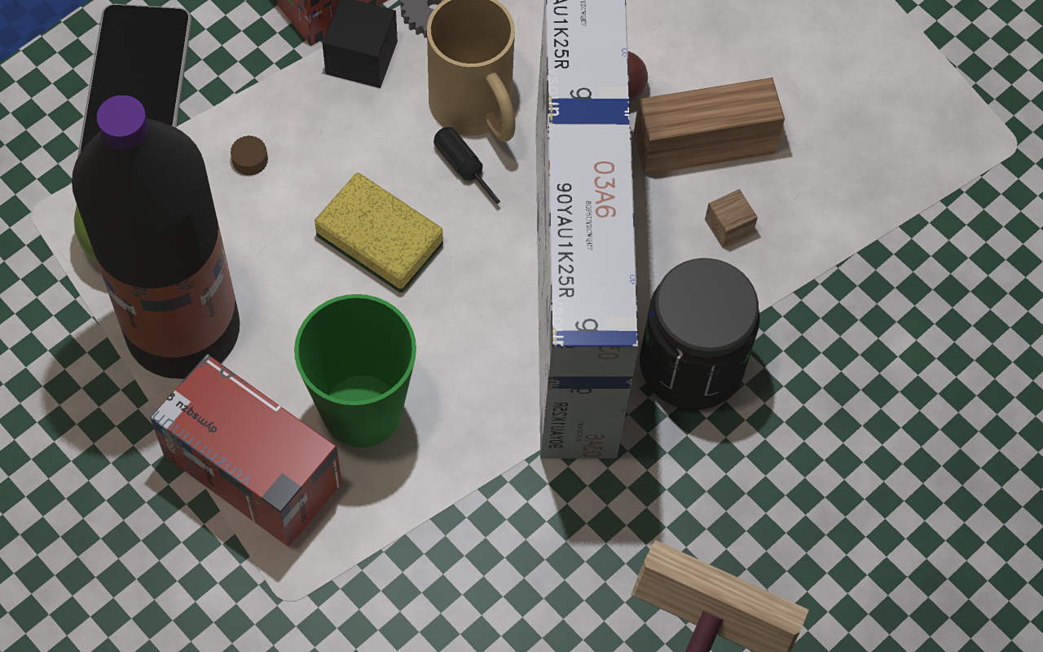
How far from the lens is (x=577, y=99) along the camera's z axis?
1.408 m

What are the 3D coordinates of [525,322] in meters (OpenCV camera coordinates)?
(0.003, -0.003, 1.559)

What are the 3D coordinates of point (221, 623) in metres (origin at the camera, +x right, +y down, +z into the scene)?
(-0.215, 0.213, 1.452)

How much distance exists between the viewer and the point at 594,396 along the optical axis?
4.609ft

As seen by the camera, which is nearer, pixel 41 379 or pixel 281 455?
pixel 281 455

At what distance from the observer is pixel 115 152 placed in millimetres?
1280

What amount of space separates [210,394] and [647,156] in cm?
39.6

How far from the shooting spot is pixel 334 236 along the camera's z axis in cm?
156.0

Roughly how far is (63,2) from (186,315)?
3.675ft

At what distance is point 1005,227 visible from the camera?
160.6cm

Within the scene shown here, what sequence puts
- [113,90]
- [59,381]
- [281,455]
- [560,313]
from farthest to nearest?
[113,90], [59,381], [281,455], [560,313]

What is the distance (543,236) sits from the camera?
58.10 inches

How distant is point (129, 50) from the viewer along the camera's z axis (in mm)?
1642

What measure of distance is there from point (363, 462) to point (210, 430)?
129 mm

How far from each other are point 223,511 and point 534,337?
0.270 meters

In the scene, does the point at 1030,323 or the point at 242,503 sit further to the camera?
the point at 1030,323

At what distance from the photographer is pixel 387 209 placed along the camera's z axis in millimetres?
1567
